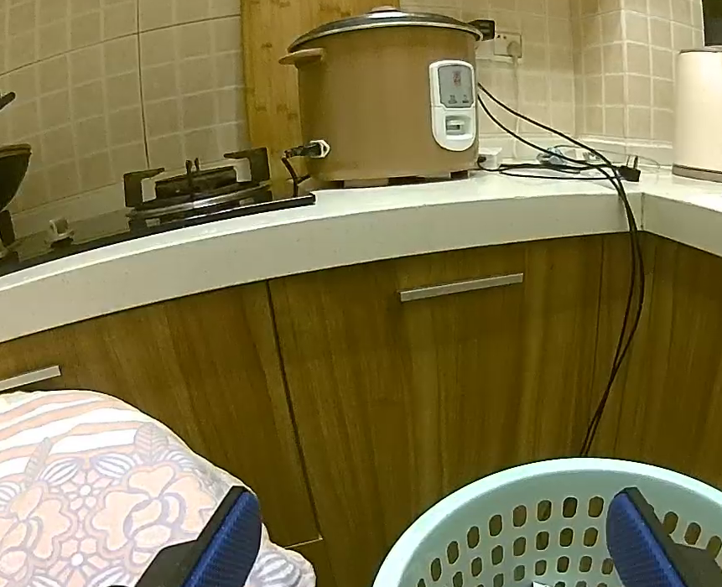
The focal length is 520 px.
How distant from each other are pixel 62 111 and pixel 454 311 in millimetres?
883

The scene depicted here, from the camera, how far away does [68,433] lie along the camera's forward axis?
0.352 m

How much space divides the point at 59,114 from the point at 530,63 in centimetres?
102.8

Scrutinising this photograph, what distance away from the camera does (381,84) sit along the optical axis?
626 millimetres

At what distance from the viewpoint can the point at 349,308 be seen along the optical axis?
0.526 meters

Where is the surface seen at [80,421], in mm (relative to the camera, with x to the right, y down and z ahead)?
(-231, 93, 367)

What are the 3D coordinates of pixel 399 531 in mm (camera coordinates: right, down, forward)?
(45, 312, 629)

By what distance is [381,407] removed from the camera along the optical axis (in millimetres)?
571

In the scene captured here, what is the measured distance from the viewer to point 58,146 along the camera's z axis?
35.30 inches

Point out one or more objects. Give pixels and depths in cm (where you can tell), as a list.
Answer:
- brown rice cooker (389, 99): 63.2 cm
- white L-shaped counter (355, 232): 49.4 cm
- kettle (712, 116): 67.7 cm
- stove (83, 251)
- pale blue perforated basket (433, 579): 30.6 cm
- black cable (629, 322)

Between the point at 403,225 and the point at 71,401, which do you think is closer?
the point at 71,401

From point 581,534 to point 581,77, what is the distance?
108.4 cm

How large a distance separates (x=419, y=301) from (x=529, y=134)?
0.757m

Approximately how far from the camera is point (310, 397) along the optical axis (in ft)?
1.791

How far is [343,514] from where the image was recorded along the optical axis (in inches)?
23.55

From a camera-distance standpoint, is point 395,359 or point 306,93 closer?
point 395,359

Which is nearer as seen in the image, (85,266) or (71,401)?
(71,401)

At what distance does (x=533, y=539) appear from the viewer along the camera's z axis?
0.351 m
